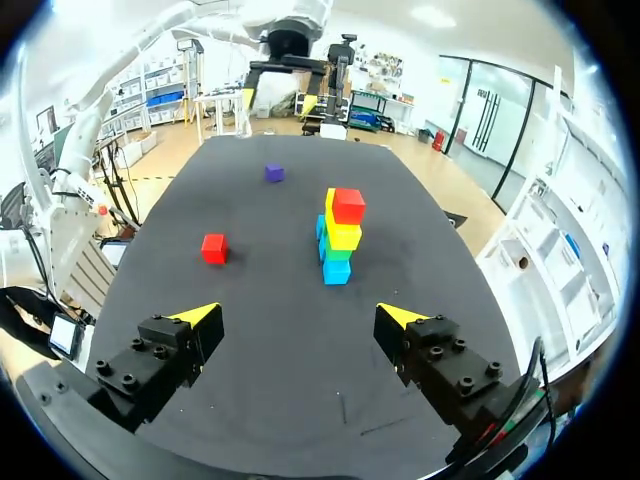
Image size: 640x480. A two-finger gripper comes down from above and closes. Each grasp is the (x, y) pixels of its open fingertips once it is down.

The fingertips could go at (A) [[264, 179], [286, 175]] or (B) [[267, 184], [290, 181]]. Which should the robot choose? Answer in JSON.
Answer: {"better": "A", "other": "misses"}

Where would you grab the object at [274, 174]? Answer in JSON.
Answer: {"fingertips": [[261, 175], [287, 176]]}

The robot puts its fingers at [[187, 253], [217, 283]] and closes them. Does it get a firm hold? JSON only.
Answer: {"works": false, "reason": "slips"}

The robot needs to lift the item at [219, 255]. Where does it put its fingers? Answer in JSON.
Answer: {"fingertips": [[200, 252], [233, 253]]}

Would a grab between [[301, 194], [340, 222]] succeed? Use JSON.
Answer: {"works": false, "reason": "finger_hits_object"}

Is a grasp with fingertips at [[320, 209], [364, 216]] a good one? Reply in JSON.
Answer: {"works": true}

